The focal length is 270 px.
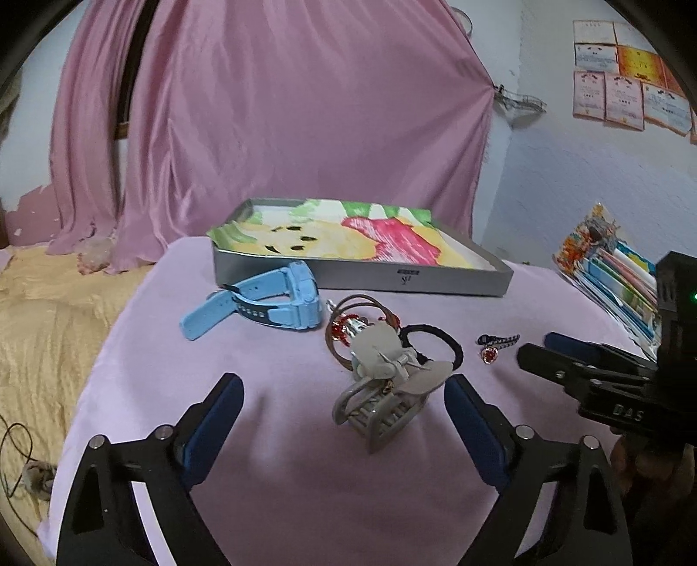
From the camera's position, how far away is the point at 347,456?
0.124 metres

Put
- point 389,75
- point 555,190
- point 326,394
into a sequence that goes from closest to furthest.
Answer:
point 326,394
point 389,75
point 555,190

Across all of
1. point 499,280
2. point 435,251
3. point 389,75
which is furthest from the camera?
point 389,75

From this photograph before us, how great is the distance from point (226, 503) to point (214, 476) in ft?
0.050

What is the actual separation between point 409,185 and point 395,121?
0.294 meters

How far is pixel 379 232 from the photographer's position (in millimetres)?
429

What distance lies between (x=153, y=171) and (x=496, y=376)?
108.5cm

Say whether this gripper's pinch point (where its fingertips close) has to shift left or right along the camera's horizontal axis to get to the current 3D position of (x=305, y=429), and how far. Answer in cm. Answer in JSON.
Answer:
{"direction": "left", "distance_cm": 2.1}

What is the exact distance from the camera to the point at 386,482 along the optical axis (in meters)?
0.113

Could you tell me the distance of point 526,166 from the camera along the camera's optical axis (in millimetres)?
1028

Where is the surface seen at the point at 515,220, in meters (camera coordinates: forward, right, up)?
(1.164, 0.909, 0.437)

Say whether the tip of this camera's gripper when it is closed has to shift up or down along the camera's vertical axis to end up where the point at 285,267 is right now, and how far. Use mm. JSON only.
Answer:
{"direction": "up", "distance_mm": 65}

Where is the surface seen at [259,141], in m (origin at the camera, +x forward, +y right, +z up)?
(0.823, -0.315, 0.598)

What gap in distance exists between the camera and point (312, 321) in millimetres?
194

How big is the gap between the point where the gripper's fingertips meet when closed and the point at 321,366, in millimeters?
49

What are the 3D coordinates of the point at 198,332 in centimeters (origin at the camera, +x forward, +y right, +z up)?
(17.7, -10.8, -2.2)

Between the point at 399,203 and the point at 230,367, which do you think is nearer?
the point at 230,367

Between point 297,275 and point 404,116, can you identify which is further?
point 404,116

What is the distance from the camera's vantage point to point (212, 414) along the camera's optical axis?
0.257 feet

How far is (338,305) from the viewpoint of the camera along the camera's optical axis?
23.3cm

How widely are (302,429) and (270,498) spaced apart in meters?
0.044

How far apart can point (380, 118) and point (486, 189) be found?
741 millimetres

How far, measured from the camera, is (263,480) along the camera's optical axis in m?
0.104

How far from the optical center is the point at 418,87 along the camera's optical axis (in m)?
0.831

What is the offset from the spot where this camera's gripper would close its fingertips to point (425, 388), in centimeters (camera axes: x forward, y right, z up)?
(-1.3, 3.8, -0.5)

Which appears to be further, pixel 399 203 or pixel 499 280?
pixel 399 203

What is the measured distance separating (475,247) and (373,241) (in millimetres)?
162
